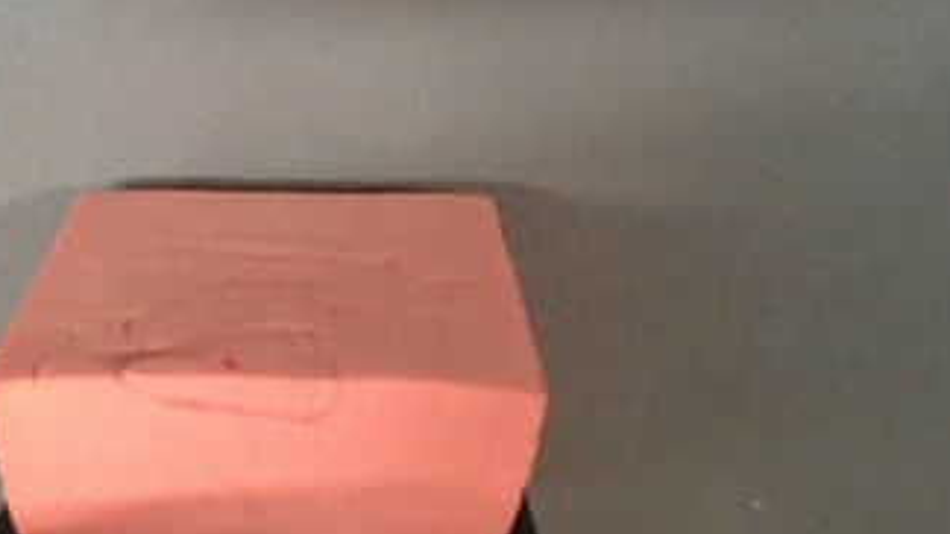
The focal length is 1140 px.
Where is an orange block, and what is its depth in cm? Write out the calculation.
Pixel: (268, 403)
Endpoints: (6, 499), (516, 505)
Size in pixels = √((516 − 6)² + (505 − 499)²) = 510 px
True size ≈ 5.7 cm
Depth = focal length × true size / size in pixels = 1140 × 5.7 / 510 = 12.7 cm
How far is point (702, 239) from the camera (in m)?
0.187
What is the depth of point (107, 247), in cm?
15.2
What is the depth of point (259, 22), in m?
0.179
